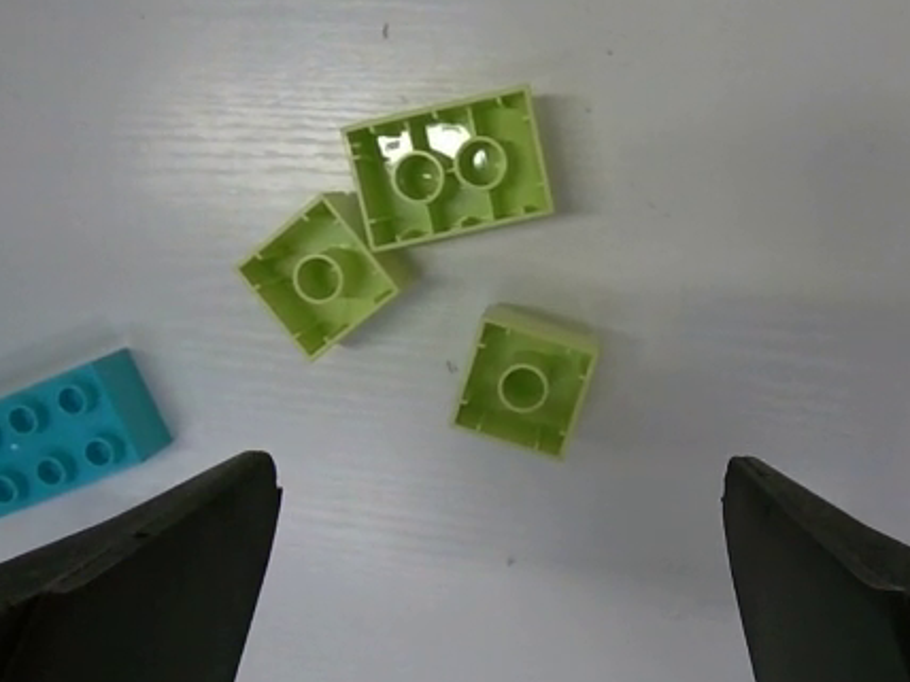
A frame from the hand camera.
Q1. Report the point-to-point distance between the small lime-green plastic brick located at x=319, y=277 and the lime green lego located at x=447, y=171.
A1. 0.04 m

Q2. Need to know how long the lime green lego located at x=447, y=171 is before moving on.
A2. 0.05 m

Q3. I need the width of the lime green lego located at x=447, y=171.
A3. 0.03 m

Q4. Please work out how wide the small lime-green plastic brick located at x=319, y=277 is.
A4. 0.03 m

